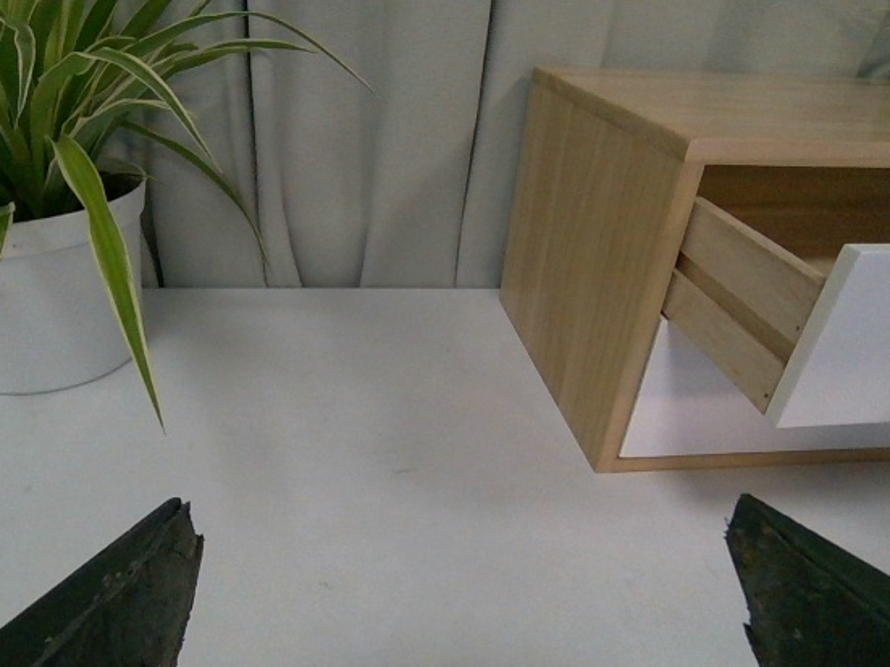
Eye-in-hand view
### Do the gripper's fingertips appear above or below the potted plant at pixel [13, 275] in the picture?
Below.

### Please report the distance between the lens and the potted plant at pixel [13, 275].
402 mm.

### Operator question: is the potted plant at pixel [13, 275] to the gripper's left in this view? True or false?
True.

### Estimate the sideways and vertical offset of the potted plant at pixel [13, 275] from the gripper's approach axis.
Left 247 mm; down 68 mm.

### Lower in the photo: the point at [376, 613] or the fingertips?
The point at [376, 613].

